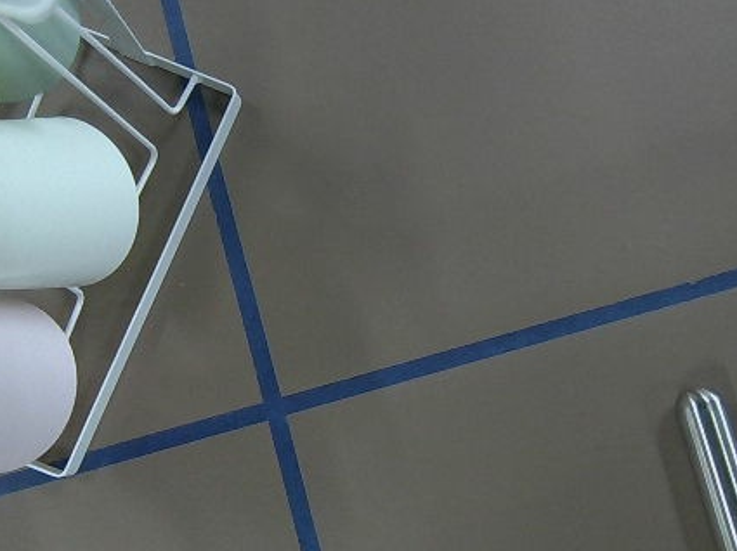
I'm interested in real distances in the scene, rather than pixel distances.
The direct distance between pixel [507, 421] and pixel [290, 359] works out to 12.0 cm.
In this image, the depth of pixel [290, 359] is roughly 43.4 cm.
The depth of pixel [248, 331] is 43.8 cm.
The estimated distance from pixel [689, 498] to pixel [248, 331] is 24.8 cm.
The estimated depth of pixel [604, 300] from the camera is 42.8 cm.
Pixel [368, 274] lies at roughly 44.0 cm from the camera.
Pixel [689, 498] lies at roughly 40.6 cm from the camera.
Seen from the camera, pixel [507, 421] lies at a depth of 42.0 cm.
